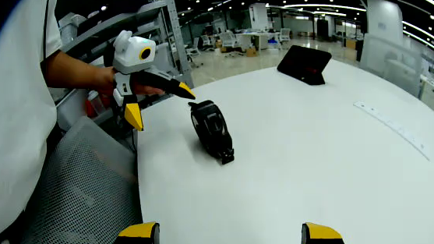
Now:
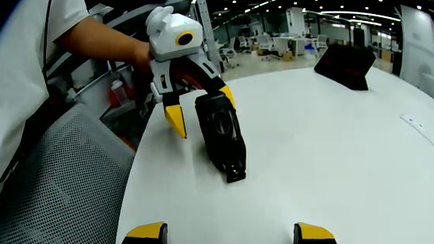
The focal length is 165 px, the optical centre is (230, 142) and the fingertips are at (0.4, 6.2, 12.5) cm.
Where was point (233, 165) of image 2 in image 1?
[224, 151]
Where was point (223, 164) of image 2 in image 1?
[217, 152]
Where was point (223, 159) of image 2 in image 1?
[218, 147]
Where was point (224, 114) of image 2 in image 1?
[216, 117]
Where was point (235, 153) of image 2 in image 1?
[226, 143]
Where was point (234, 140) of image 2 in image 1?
[223, 135]
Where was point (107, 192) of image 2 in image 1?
[124, 191]
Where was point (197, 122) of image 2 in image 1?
[190, 123]
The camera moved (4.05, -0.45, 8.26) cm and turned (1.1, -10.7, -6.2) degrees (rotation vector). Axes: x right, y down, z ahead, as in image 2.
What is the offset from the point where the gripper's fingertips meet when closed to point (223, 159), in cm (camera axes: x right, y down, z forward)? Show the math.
In image 1: (218, 147)
Lens distortion: small
Without the rotation = (218, 147) rotated by (-1.1, 10.7, 6.2) degrees = (248, 151)
Disparity in x = 248 − 223 = 25 px
Pixels from centre = 248 − 230 = 18 px
Depth = (focal length × move right − pixels from centre × move ahead) ÷ disparity = (165 × 4.05 − 18 × 8.26) ÷ 25 = (668.25 − 148.68) ÷ 25 = 519.57 ÷ 25 = 20.8 cm
Right of the camera = (x − centre x) × depth ÷ focal length = (223 − 230) × 20.8 ÷ 165 = -0.9 cm
Down from the camera = (y − centre y) × depth ÷ focal length = (159 − 142) × 20.8 ÷ 165 = 2.1 cm
From the fingertips = (right, down, depth) − fingertips = (-0.9, 2.1, 20.8) − (0.4, 6.2, 12.5) = (-1.3, -4.1, 8.3) cm
Between the fingers? no
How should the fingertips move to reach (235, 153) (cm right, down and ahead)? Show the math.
In image 1: (226, 143)
Lens distortion: small
Without the rotation = (226, 143) rotated by (-1.1, 10.7, 6.2) degrees = (257, 147)
Disparity in x = 257 − 235 = 22 px
Pixels from centre = 257 − 230 = 27 px
Depth = (focal length × move right − pixels from centre × move ahead) ÷ disparity = (165 × 4.05 − 27 × 8.26) ÷ 22 = (668.25 − 223.02) ÷ 22 = 445.23 ÷ 22 = 20.2 cm
Right of the camera = (x − centre x) × depth ÷ focal length = (235 − 230) × 20.2 ÷ 165 = 0.6 cm
Down from the camera = (y − centre y) × depth ÷ focal length = (153 − 142) × 20.2 ÷ 165 = 1.3 cm
From the fingertips = (right, down, depth) − fingertips = (0.6, 1.3, 20.2) − (0.4, 6.2, 12.5) = (0.2, -4.9, 7.7) cm
Between the fingers? no
